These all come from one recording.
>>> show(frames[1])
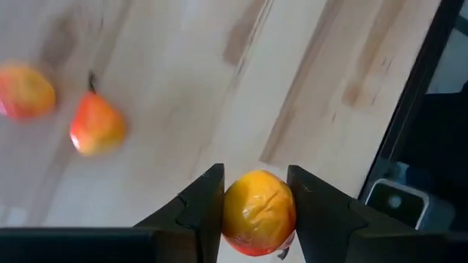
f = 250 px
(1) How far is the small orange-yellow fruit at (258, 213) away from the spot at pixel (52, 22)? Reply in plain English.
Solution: I get 174 mm.
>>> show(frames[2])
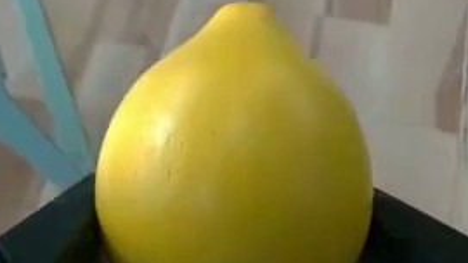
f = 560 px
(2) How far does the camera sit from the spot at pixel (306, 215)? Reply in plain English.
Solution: 79 mm, roughly.
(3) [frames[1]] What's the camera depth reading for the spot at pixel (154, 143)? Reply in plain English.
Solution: Approximately 176 mm.
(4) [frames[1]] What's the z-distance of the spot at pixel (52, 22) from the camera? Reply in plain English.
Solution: It's roughly 159 mm from the lens.
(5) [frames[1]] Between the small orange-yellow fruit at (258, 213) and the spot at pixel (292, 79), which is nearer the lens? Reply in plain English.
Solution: Looks like the small orange-yellow fruit at (258, 213).
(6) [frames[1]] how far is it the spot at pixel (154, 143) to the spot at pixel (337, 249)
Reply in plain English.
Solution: Roughly 141 mm.
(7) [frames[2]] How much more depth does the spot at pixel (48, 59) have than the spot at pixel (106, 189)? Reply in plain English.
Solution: The spot at pixel (48, 59) sits 265 mm further back.
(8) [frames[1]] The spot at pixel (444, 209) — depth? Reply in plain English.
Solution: 163 mm from the camera.
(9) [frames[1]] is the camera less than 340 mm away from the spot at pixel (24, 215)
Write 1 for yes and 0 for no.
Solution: 1
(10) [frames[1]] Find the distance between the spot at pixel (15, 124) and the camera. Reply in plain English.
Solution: 158 mm from the camera.
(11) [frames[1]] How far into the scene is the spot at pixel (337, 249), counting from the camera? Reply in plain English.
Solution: 63 mm from the camera.
